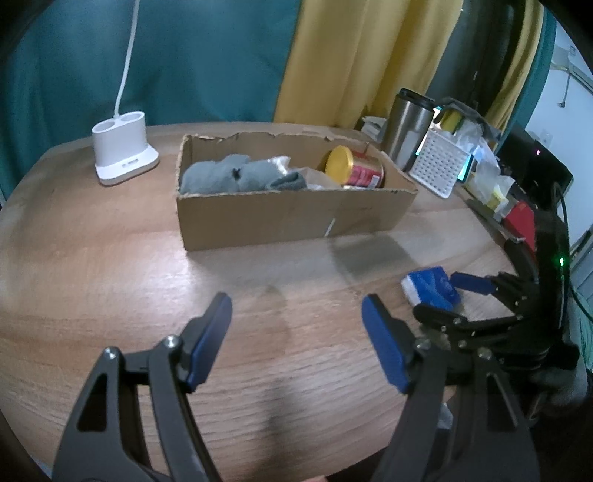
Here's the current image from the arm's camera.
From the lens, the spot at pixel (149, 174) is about 26.4 cm away.
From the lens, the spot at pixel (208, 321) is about 8.6 cm away.
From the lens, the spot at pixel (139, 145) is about 26.6 cm away.
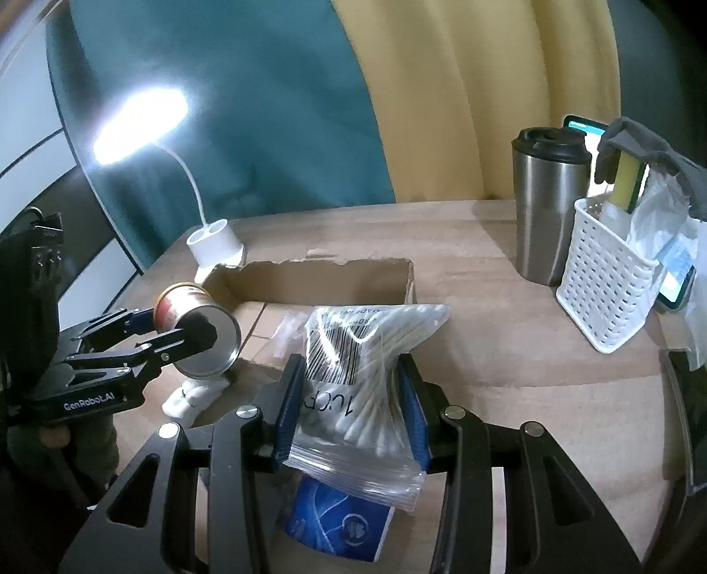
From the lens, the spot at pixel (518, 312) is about 24.5 cm away.
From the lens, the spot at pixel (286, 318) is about 25.6 cm away.
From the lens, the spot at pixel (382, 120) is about 36.4 cm away.
